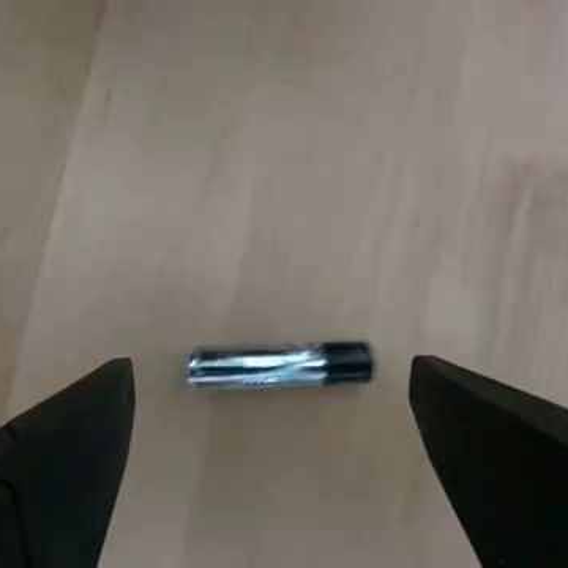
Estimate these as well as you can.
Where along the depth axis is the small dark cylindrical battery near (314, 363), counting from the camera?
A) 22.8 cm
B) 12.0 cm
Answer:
B
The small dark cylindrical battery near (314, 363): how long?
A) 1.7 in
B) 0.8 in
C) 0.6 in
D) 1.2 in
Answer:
A
